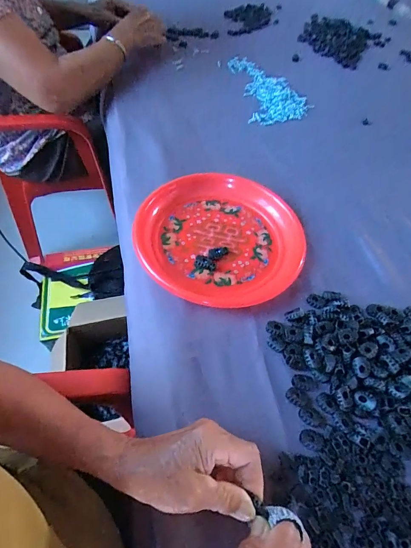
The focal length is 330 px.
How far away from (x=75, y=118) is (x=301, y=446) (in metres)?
0.793

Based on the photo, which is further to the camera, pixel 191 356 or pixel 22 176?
pixel 22 176

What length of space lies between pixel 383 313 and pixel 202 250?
0.239 metres

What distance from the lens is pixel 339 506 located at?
294 millimetres

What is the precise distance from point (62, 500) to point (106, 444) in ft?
0.253

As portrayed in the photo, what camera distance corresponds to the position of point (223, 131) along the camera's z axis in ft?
2.189

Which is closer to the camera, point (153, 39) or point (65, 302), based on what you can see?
point (153, 39)

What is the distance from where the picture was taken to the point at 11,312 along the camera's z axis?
1027mm

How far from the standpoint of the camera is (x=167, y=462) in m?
0.248

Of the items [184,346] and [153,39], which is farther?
[153,39]

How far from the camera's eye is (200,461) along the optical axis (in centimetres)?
25.2

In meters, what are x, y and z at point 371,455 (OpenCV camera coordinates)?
(0.161, 0.176, 0.317)

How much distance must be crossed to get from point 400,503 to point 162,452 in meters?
0.226

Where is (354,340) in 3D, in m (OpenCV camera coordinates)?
(0.163, 0.073, 0.358)

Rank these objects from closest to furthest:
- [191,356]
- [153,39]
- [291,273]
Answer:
[191,356], [291,273], [153,39]

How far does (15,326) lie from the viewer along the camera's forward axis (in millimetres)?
1030

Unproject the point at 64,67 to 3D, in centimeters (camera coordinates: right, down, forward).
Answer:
(-27.8, -40.7, 64.2)

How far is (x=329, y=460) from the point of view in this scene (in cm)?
31.4

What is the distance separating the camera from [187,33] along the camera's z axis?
80.0 centimetres

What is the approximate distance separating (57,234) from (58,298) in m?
0.545

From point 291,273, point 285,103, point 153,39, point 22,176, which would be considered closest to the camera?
point 291,273

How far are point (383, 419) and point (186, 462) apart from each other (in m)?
0.210

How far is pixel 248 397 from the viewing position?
0.347 meters
